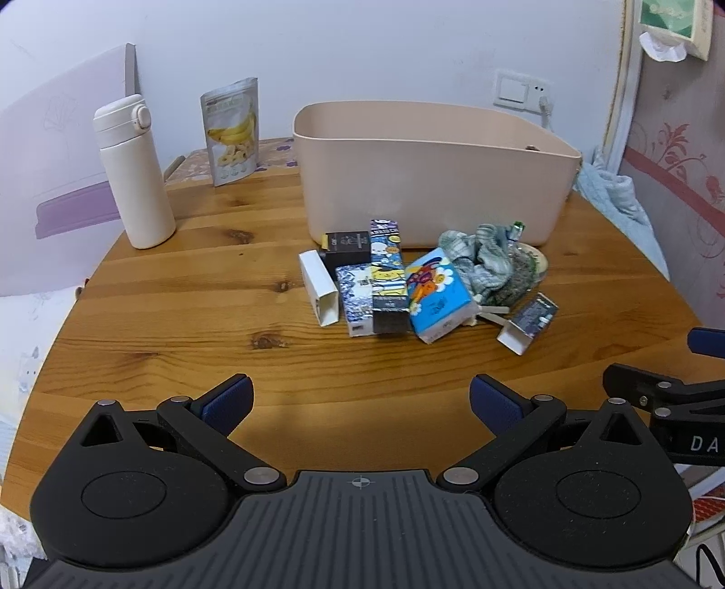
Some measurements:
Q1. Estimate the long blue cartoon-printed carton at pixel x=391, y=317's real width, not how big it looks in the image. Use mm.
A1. I'd estimate 23 mm.

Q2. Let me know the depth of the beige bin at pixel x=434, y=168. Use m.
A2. It's about 0.261 m away.

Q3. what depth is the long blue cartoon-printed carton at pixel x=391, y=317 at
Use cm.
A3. It's about 21.6 cm away.

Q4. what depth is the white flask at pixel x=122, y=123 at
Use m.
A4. I'd say 0.245 m.

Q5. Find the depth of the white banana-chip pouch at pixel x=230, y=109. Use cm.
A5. I'd estimate 41.4 cm.

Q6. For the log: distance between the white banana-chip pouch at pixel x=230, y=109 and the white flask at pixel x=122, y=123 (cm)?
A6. Approximately 20.2 cm.

